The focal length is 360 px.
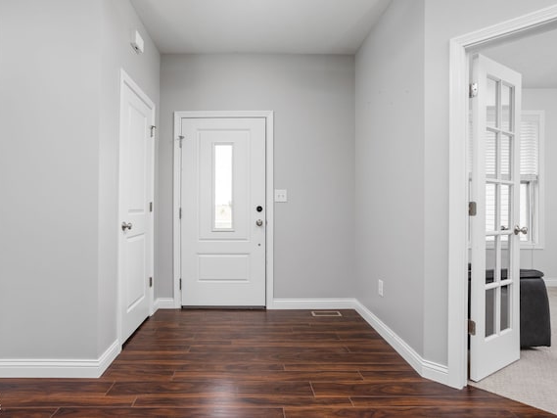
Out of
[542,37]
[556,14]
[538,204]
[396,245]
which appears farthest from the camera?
[538,204]

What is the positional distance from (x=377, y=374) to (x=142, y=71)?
9.95ft

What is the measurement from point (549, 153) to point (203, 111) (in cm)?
471

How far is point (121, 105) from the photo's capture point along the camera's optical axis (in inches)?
104

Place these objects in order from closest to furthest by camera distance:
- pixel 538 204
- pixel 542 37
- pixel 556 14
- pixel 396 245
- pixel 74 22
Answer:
1. pixel 556 14
2. pixel 74 22
3. pixel 396 245
4. pixel 542 37
5. pixel 538 204

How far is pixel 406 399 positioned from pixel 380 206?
1.54 m

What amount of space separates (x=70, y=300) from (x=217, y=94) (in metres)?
2.43

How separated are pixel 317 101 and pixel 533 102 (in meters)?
3.39

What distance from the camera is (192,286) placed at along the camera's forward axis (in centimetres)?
377

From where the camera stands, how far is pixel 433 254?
2276mm

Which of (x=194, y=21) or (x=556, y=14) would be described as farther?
(x=194, y=21)

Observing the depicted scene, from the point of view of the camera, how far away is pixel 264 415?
72.4 inches

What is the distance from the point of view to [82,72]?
2.23 metres

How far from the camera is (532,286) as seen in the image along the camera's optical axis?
280cm

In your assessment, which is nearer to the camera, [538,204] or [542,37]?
[542,37]

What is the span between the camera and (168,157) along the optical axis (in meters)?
3.75

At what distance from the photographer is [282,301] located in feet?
12.4

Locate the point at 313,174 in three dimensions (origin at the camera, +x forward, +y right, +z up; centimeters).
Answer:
(381, 37, 36)

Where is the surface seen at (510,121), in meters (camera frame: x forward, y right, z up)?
(2.50, 1.58, 0.60)

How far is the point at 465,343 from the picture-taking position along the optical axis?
7.09 feet

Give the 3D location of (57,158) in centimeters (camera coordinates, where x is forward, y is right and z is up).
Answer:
(222, -139, 32)

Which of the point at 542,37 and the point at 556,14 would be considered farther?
the point at 542,37

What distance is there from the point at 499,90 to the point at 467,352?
5.57 ft
